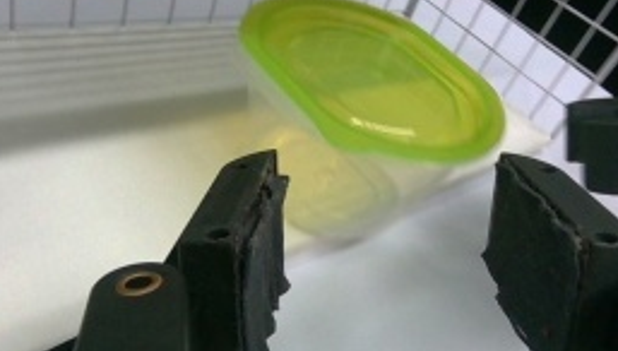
Is the separation between the surface at [342, 97] and the camera under 9.8 centimetres? (Y/N)
Answer:
N
Give me the depth of the tub near [371, 85]. [centimeters] Round it. Say it as you would aloud.
Answer:
twenty-one centimetres
Which of the surface at [289, 63] and the surface at [561, 131] is the camera farther from?
Answer:
the surface at [561, 131]
distance camera the surface at [318, 39]
[centimeters] Round it. Say it as you would aloud.
Answer:
twenty-one centimetres
